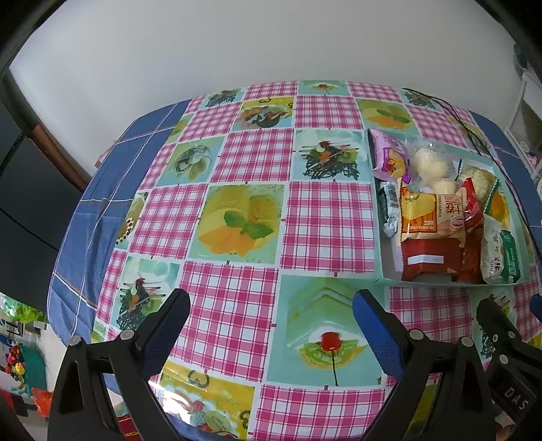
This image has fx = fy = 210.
Distance, point (414, 183) to the checked tablecloth at (237, 237)?

24.7 cm.

Distance, point (115, 157) to point (369, 397)?

73.0 cm.

Distance, point (223, 300) to point (341, 157)?

25.5 cm.

